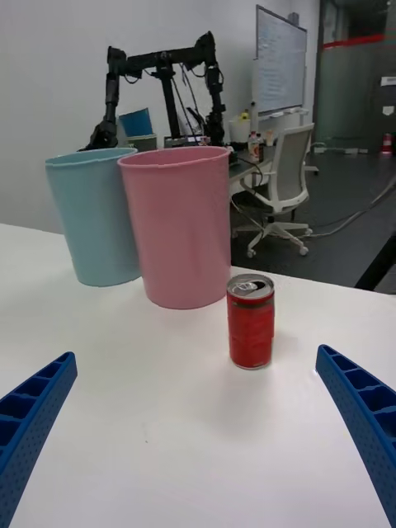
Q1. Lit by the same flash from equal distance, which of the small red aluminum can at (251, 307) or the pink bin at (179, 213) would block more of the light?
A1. The pink bin.

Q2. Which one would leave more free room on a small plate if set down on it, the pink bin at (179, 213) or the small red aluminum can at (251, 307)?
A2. The small red aluminum can.

